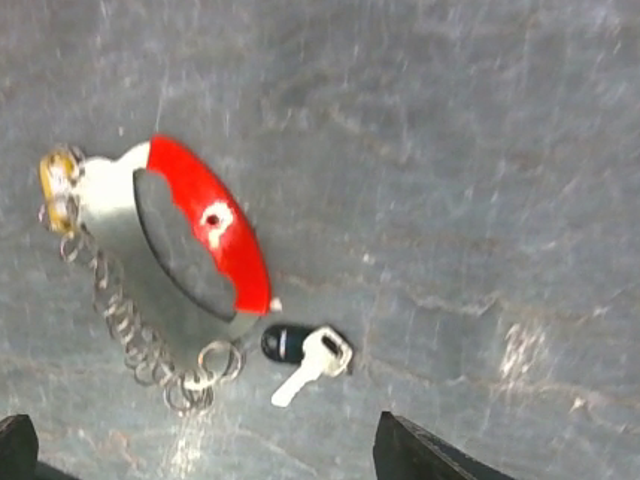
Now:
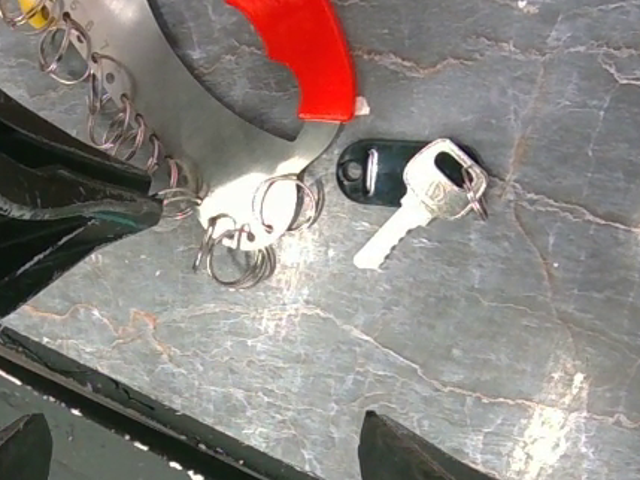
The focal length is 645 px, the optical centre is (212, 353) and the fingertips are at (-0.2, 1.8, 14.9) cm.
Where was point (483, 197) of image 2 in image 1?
[350, 363]
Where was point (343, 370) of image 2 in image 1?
[264, 473]
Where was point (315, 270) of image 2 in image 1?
[246, 405]
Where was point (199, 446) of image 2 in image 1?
out of view
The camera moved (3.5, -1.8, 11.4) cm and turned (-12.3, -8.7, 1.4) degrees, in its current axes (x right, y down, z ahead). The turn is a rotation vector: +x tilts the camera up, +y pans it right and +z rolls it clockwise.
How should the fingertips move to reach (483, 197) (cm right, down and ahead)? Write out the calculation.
Same point in image 1: (350, 363)
Lens distortion: small, but the shift is too small to rely on once the turn is undone
Estimated depth: about 20.9 cm
Right of the camera = (x - centre x) * depth / focal length = (483 - 212) * 20.9 / 645 = 8.8 cm
Down from the camera = (y - centre y) * depth / focal length = (197 - 353) * 20.9 / 645 = -5.1 cm
From the fingertips = (right, down, depth) - fingertips = (8.8, -5.1, 20.9) - (-0.2, 1.8, 14.9) = (9.0, -6.9, 6.0) cm
Between the fingers? no
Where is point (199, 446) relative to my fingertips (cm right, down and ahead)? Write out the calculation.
Same point in image 1: out of view, so can't triangulate
Estimated depth: about 31.3 cm
Right of the camera = (x - centre x) * depth / focal length = (199 - 212) * 31.3 / 645 = -0.6 cm
Down from the camera = (y - centre y) * depth / focal length = (446 - 353) * 31.3 / 645 = 4.5 cm
From the fingertips = (right, down, depth) - fingertips = (-0.6, 4.5, 31.3) - (-0.2, 1.8, 14.9) = (-0.4, 2.7, 16.4) cm
Between the fingers? no
